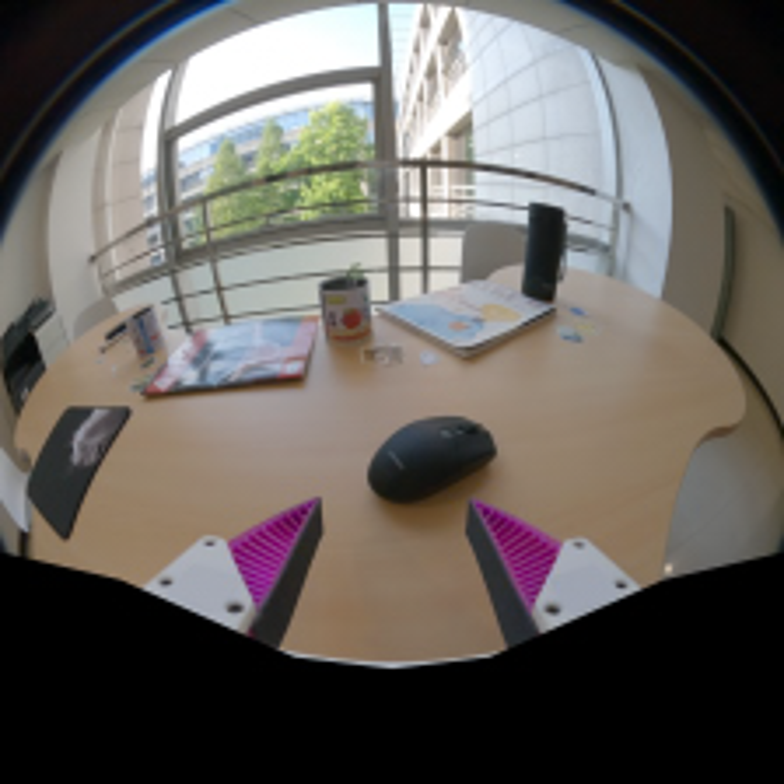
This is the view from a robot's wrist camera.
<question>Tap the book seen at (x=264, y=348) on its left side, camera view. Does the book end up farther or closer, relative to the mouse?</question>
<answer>closer</answer>
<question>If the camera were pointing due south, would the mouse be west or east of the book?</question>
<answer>west</answer>
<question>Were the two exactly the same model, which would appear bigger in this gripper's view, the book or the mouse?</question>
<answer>the mouse</answer>
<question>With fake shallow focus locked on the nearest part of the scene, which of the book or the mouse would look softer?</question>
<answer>the book</answer>
